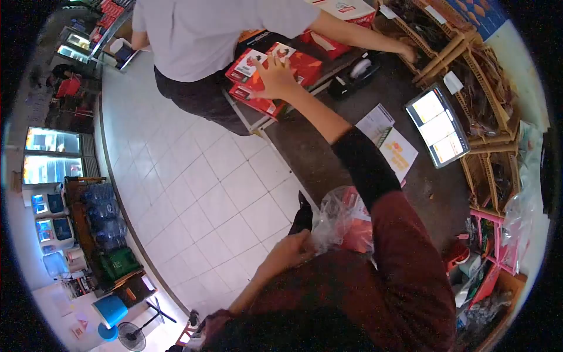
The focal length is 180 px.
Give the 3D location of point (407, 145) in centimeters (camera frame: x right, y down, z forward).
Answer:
(34.9, -7.7, 40.4)

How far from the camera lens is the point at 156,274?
5.209ft

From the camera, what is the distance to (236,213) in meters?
1.422

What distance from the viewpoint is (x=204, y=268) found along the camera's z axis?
1.434 meters

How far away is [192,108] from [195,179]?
98.9cm

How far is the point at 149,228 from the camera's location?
5.275ft

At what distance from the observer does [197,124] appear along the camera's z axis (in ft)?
4.827

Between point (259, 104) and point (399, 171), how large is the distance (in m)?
0.435

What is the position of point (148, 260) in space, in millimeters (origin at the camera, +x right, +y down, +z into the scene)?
(-1681, 1108, 1618)

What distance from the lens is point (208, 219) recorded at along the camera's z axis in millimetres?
1457

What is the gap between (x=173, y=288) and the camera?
1.570m

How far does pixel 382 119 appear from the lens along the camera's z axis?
47.8 cm

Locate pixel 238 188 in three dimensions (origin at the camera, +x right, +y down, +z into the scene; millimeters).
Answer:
(-344, 118, 1421)

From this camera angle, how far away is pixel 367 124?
1.605ft
